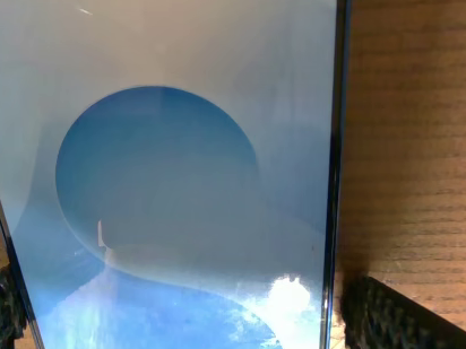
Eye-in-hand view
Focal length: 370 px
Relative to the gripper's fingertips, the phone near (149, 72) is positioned 0.006 meters to the left, 0.057 meters up and 0.004 meters forward.
